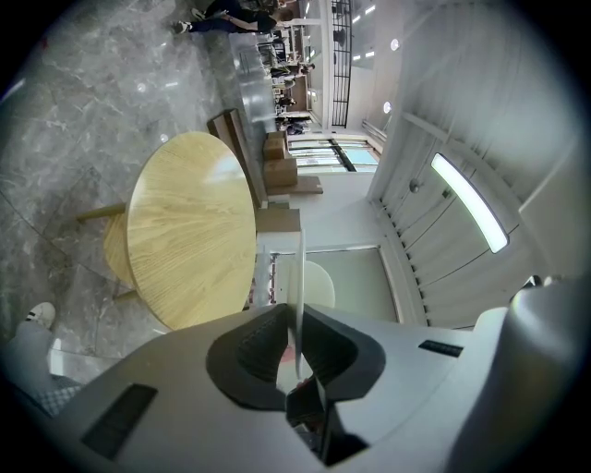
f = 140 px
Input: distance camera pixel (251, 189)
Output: approx. 238.6 cm
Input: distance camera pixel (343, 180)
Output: approx. 329.8 cm
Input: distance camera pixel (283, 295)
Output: approx. 208.5 cm
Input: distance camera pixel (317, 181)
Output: approx. 306.2 cm
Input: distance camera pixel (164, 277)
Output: approx. 17.9 cm
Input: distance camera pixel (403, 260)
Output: approx. 201.3 cm
